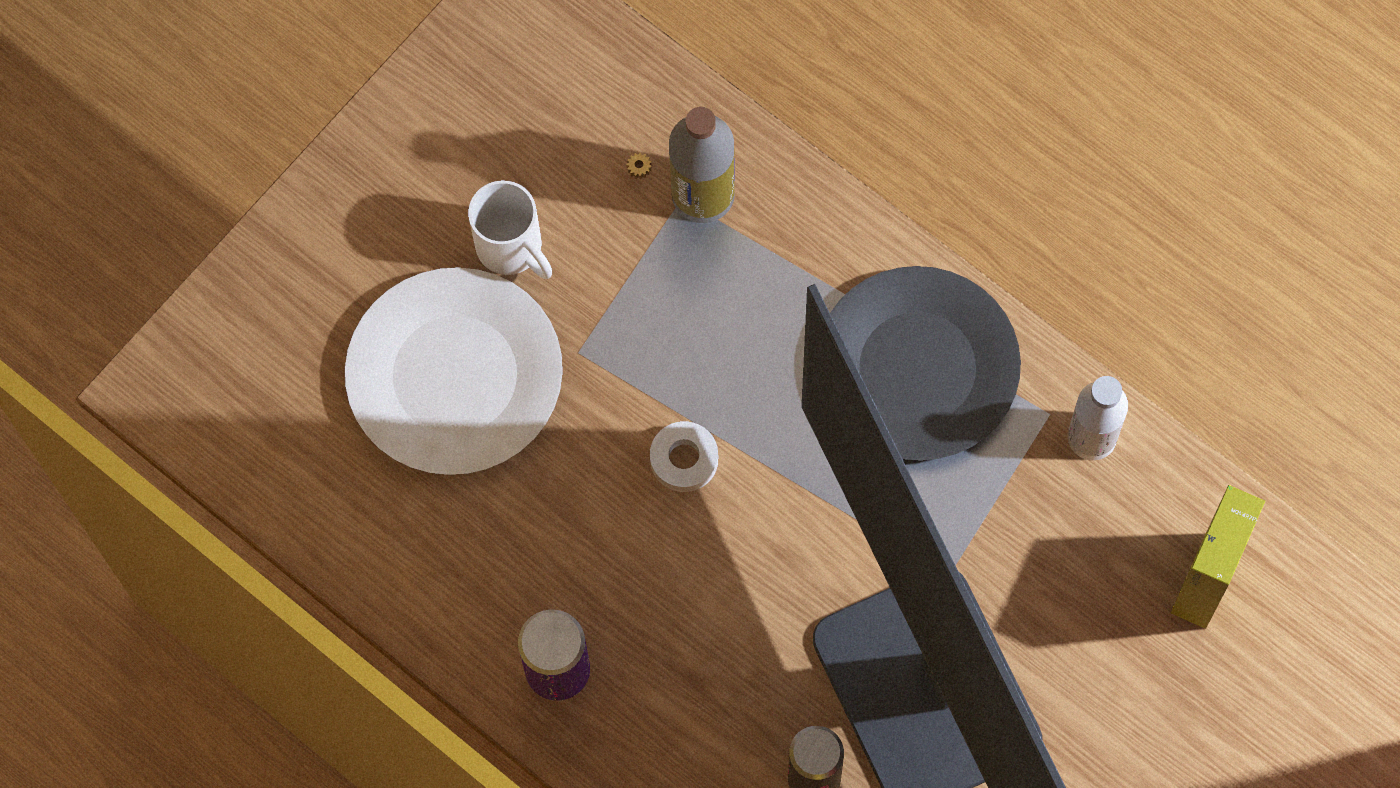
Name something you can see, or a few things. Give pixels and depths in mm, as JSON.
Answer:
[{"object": "box", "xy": [1218, 556], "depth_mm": 3372}, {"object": "bottle", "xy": [1097, 419], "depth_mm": 3475}]

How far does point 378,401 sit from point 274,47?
0.992m

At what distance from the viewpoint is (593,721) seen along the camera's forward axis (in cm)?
351.3

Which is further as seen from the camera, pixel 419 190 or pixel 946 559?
pixel 419 190

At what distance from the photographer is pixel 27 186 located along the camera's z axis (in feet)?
14.472

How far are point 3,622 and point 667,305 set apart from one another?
1.072 metres

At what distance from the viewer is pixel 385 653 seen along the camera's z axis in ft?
11.617

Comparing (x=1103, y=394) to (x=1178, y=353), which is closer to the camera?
(x=1103, y=394)

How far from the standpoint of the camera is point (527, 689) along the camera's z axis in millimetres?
3524

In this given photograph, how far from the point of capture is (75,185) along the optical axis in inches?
173.65

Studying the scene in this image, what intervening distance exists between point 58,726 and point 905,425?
3.975ft

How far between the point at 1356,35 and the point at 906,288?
1.083 m

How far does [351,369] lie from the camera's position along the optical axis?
3611 mm

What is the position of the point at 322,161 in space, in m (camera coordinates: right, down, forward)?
(-0.401, -0.247, 3.702)

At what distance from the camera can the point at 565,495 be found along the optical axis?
3.585 meters

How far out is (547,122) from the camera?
3.712 m

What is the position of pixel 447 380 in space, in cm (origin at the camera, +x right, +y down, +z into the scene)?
(-26.2, -1.4, 362.1)
